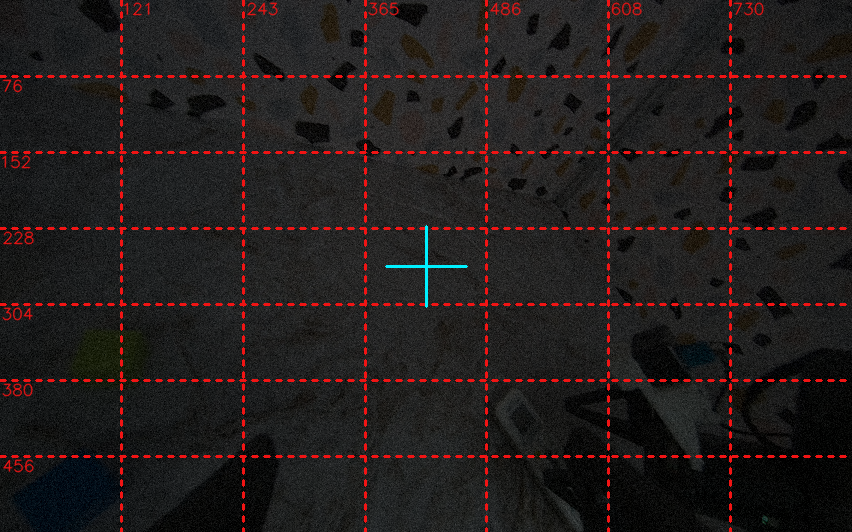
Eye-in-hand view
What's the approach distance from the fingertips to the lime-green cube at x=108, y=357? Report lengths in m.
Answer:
0.104 m.
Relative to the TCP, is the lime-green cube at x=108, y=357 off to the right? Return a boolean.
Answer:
False
